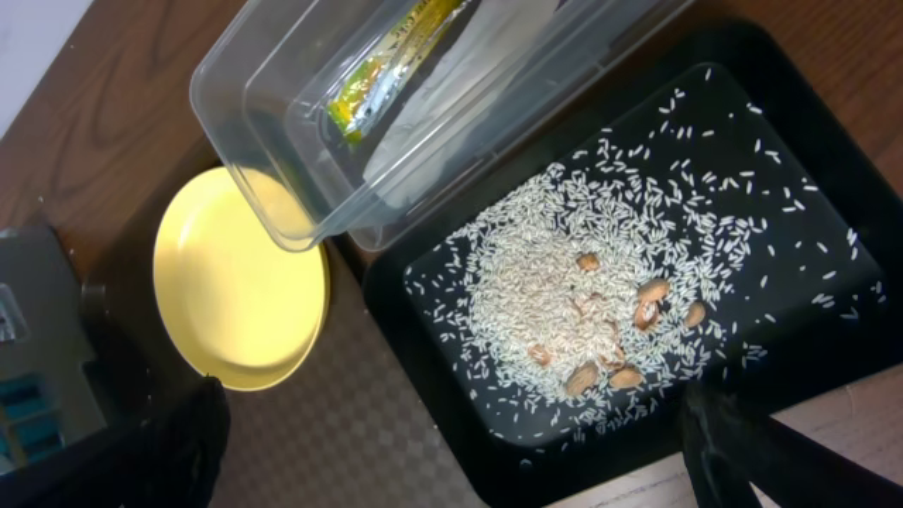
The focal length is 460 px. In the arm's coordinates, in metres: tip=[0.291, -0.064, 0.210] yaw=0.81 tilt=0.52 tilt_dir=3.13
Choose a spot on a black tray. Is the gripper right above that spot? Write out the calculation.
Black tray: pixel (833, 353)
Going straight down, the gripper lands at: (569, 289)
Error right in the picture ≈ 0.140 m
Error up in the picture ≈ -0.027 m
Picture right, in the arm's axes = (cos(yaw), sin(yaw)) = (cos(0.81), sin(0.81)) = (0.689, 0.724)
Picture up, in the arm's axes = (-sin(yaw), cos(yaw)) = (-0.724, 0.689)
Move = error right × picture right + error up × picture up = 0.140 × (0.689, 0.724) + (-0.027) × (-0.724, 0.689) = (0.116, 0.083) m
Goal = tip + move = (0.291, -0.064) + (0.116, 0.083) = (0.407, 0.019) m
Length of the move = √(0.116² + 0.083²) = 0.143 m
Lined up (within 0.02 m)? 0.143 ≥ 0.02, so no
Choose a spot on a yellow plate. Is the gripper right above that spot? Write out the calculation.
Yellow plate: pixel (243, 289)
Going straight down, the gripper lands at: (569, 289)
Error right in the picture ≈ -0.273 m
Error up in the picture ≈ -0.017 m
Picture right, in the arm's axes = (cos(yaw), sin(yaw)) = (cos(0.81), sin(0.81)) = (0.689, 0.724)
Picture up, in the arm's axes = (-sin(yaw), cos(yaw)) = (-0.724, 0.689)
Move = error right × picture right + error up × picture up = -0.273 × (0.689, 0.724) + (-0.017) × (-0.724, 0.689) = (-0.176, -0.209) m
Goal = tip + move = (0.291, -0.064) + (-0.176, -0.209) = (0.115, -0.273) m
Length of the move = √((-0.176)² + (-0.209)²) = 0.273 m
Lined up (within 0.02 m)? 0.273 ≥ 0.02, so no
